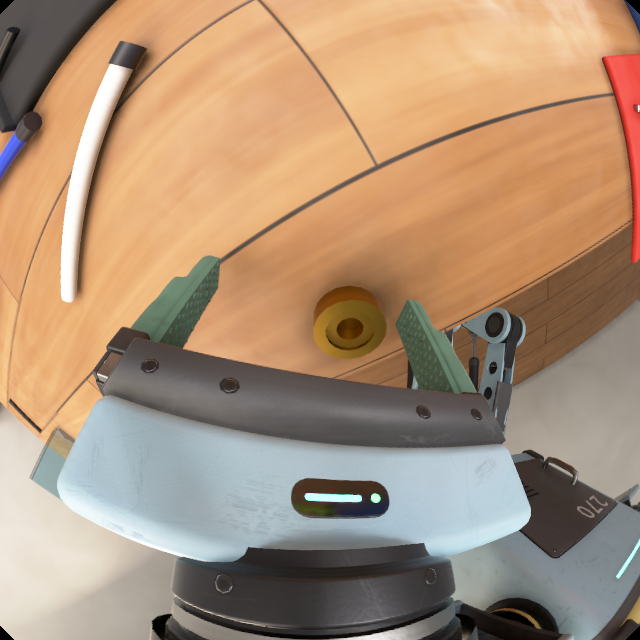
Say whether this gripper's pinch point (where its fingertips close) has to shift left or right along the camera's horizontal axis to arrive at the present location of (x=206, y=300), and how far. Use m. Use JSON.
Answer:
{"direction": "left", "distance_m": 0.054}

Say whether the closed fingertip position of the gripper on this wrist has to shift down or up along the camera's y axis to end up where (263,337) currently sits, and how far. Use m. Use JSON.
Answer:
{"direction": "down", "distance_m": 0.029}

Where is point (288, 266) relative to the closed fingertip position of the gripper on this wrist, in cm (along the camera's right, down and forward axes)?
(-1.6, -1.7, 1.1)

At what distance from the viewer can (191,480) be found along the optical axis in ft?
0.122

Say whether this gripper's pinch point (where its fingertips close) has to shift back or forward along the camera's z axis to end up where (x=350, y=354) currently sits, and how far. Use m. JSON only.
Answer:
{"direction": "forward", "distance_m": 0.030}

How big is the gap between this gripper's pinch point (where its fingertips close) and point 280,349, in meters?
0.069

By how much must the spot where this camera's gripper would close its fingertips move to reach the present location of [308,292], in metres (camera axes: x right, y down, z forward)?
(-0.004, -0.002, 0.022)

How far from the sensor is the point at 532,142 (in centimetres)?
10.7

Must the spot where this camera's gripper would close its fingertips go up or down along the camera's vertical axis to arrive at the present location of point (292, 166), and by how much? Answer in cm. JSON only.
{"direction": "up", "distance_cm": 6.7}

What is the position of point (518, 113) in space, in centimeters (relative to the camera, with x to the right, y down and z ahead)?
(12.5, -13.0, 9.8)

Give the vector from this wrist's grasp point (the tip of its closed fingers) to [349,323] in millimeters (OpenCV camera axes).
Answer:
(24, 18, 33)

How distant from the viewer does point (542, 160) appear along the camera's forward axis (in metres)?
0.113

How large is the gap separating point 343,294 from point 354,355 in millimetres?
45

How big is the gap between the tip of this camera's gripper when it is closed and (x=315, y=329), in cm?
2.8

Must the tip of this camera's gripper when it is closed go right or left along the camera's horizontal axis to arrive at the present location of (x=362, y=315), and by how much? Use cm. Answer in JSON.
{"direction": "right", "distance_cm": 3.0}

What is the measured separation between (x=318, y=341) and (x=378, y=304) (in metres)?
0.046

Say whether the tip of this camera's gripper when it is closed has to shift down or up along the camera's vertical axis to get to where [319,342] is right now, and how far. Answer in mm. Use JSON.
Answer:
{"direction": "down", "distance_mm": 31}

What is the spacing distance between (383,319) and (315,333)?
0.044 meters

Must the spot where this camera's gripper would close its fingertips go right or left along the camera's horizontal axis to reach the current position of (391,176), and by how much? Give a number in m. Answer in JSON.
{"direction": "right", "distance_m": 0.044}

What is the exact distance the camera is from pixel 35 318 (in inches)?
7.08
